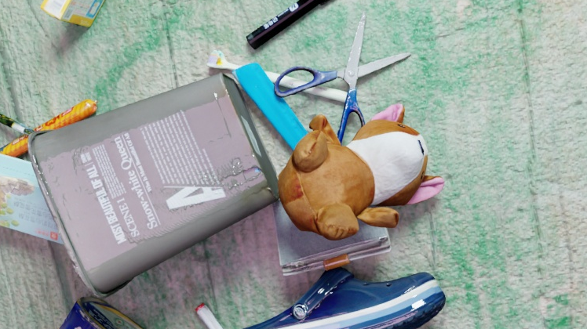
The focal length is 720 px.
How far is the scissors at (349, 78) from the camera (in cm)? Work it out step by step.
Edges: (364, 14), (291, 95)
True span across the view ≈ 12.8 cm
Span in pixels = √((364 − 291)² + (95 − 14)²) = 109 px
Depth = focal length × true span / span in pixels = 720 × 12.8 / 109 = 84.6 cm
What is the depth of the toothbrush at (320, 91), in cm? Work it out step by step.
Edges: (208, 57), (346, 94)
True span across the view ≈ 17.4 cm
Span in pixels = √((346 − 208)² + (94 − 57)²) = 143 px
Depth = focal length × true span / span in pixels = 720 × 17.4 / 143 = 87.6 cm
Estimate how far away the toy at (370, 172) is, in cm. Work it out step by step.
Edges: (277, 179), (443, 179)
True span across the view ≈ 18.0 cm
Span in pixels = 443 − 277 = 166 px
Depth = focal length × true span / span in pixels = 720 × 18.0 / 166 = 78.1 cm
